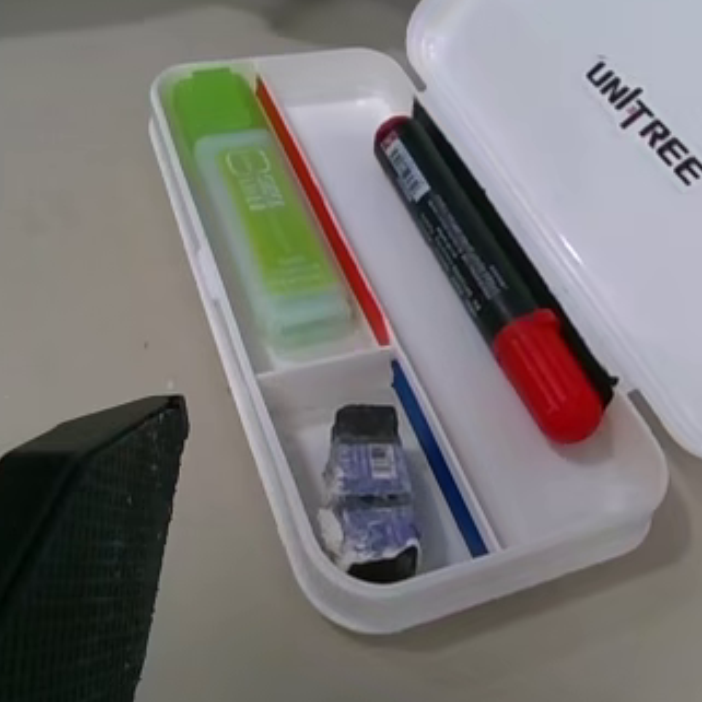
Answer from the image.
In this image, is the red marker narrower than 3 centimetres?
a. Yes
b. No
a
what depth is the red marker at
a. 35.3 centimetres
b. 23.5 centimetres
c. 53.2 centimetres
b
